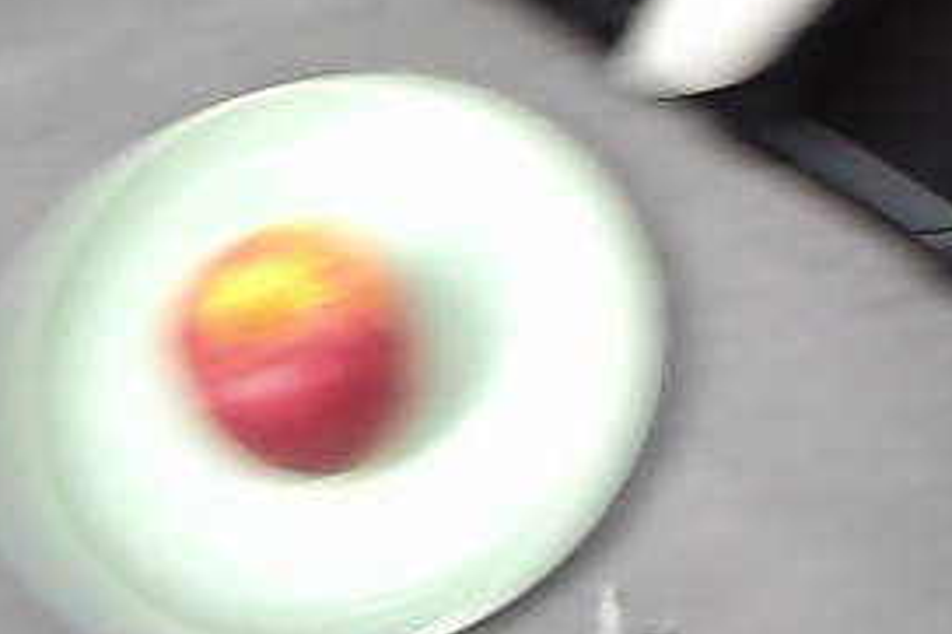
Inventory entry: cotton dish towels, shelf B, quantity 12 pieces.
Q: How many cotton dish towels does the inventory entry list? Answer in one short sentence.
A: The entry lists 12 pieces.
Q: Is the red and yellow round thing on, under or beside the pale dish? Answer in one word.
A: On
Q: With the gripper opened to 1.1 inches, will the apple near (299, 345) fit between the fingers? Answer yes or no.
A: No
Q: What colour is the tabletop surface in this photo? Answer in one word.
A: Grey
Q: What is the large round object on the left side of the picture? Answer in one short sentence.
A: It is a pale plate.
